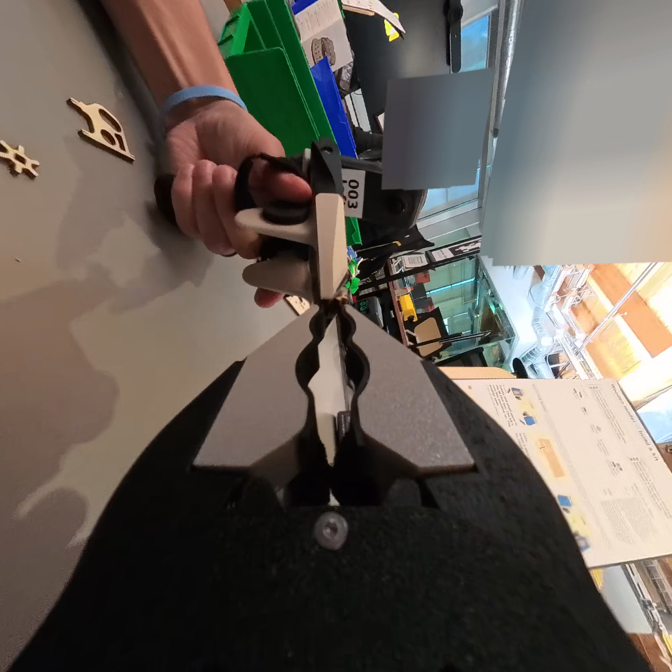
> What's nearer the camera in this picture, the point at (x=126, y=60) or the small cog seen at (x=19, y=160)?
Closer: the small cog seen at (x=19, y=160)
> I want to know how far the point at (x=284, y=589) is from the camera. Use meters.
0.043 m from the camera.
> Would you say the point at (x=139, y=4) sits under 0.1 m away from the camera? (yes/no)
No.
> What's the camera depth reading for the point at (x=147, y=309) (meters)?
The point at (x=147, y=309) sits about 0.182 m away.
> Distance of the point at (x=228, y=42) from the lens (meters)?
About 0.317 m from the camera.
